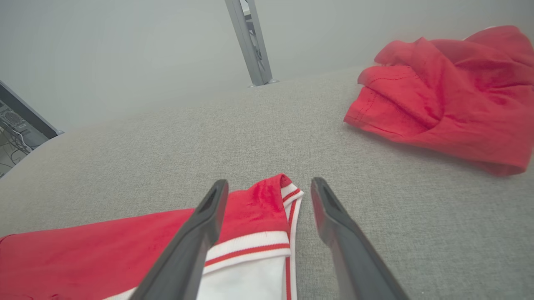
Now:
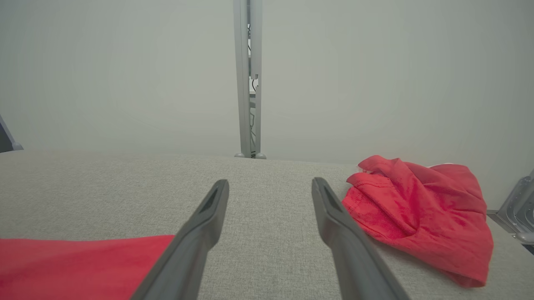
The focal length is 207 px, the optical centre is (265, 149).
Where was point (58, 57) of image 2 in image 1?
[48, 38]
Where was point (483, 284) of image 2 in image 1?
[523, 169]
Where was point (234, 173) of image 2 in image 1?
[238, 106]
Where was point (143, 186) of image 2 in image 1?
[157, 138]
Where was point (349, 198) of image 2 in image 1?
[360, 102]
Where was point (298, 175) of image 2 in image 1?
[306, 90]
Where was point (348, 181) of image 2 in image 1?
[358, 81]
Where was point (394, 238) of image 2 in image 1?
[413, 135]
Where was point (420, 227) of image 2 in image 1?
[444, 116]
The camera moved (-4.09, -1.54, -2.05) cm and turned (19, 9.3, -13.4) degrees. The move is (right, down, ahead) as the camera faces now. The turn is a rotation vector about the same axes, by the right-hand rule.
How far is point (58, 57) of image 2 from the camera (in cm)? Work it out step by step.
In image 1: (48, 38)
Lens distortion: too large to triangulate
Depth ≈ 62.5 cm
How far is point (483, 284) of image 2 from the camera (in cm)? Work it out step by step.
In image 1: (523, 169)
Lens distortion: too large to triangulate
Depth ≈ 16.9 cm
